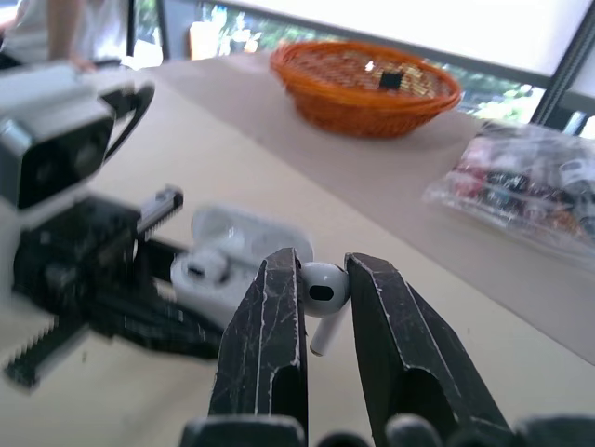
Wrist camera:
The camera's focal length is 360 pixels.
deeper object, the white earbud at (325, 279) vs the tiny earbud at (207, 265): the tiny earbud
the tiny earbud at (207, 265) real-world length: 18 millimetres
the tiny earbud at (207, 265) grip opening: 13 millimetres
the tiny earbud at (207, 265) / the white earbud at (325, 279) distance: 69 millimetres
